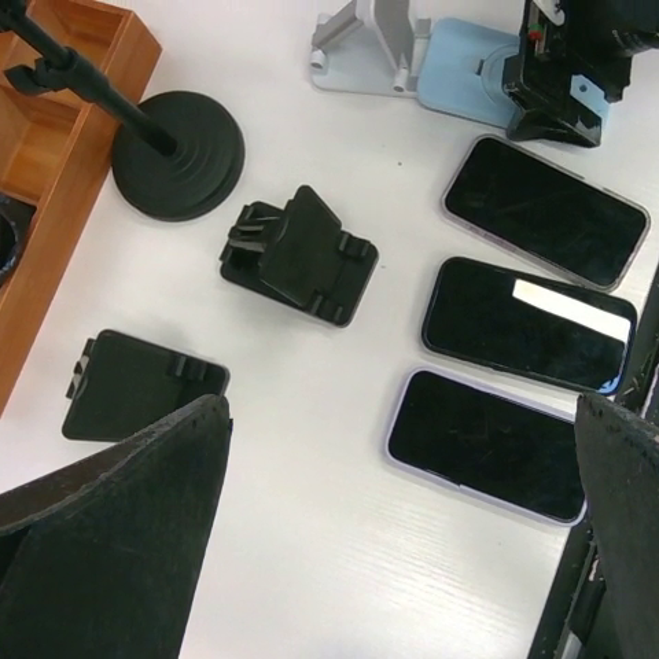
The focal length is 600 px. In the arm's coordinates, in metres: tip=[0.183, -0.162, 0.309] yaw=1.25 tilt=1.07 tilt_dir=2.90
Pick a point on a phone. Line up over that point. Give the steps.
Phone: pixel (566, 223)
Spot straight below the gripper: (454, 427)
Gap right in the picture: about 0.087 m
Gap up in the picture: about 0.153 m
Picture right, in the arm's axes = (cos(yaw), sin(yaw)) = (cos(1.25), sin(1.25)) = (0.315, 0.949)
Picture up, in the arm's axes = (-sin(yaw), cos(yaw)) = (-0.949, 0.315)
Move = gap right * picture right + gap up * picture up = 0.087 * (0.315, 0.949) + 0.153 * (-0.949, 0.315) = (-0.118, 0.131) m
Target = tip + move = (0.183, -0.162) + (-0.118, 0.131) = (0.065, -0.031) m
Length of the move = sqrt((-0.118)^2 + 0.131^2) = 0.176 m
Already lined up (within 0.02 m)? 0.176 >= 0.02, so no
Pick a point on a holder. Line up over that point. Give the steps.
Holder: pixel (294, 260)
Spot straight below the gripper: (454, 427)
Gap right in the picture: about -0.101 m
Gap up in the picture: about 0.109 m
Picture right, in the arm's axes = (cos(yaw), sin(yaw)) = (cos(1.25), sin(1.25)) = (0.315, 0.949)
Picture up, in the arm's axes = (-sin(yaw), cos(yaw)) = (-0.949, 0.315)
Move = gap right * picture right + gap up * picture up = -0.101 * (0.315, 0.949) + 0.109 * (-0.949, 0.315) = (-0.135, -0.062) m
Target = tip + move = (0.183, -0.162) + (-0.135, -0.062) = (0.048, -0.224) m
Length of the move = sqrt((-0.135)^2 + (-0.062)^2) = 0.149 m
Already lined up (within 0.02 m)? 0.149 >= 0.02, so no
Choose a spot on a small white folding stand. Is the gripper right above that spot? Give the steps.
Small white folding stand: pixel (383, 54)
Spot straight below the gripper: (454, 427)
Gap right in the picture: about -0.045 m
Gap up in the picture: about 0.269 m
Picture right, in the arm's axes = (cos(yaw), sin(yaw)) = (cos(1.25), sin(1.25)) = (0.315, 0.949)
Picture up, in the arm's axes = (-sin(yaw), cos(yaw)) = (-0.949, 0.315)
Move = gap right * picture right + gap up * picture up = -0.045 * (0.315, 0.949) + 0.269 * (-0.949, 0.315) = (-0.269, 0.042) m
Target = tip + move = (0.183, -0.162) + (-0.269, 0.042) = (-0.086, -0.120) m
Length of the move = sqrt((-0.269)^2 + 0.042^2) = 0.272 m
Lined up (within 0.02 m)? 0.272 >= 0.02, so no
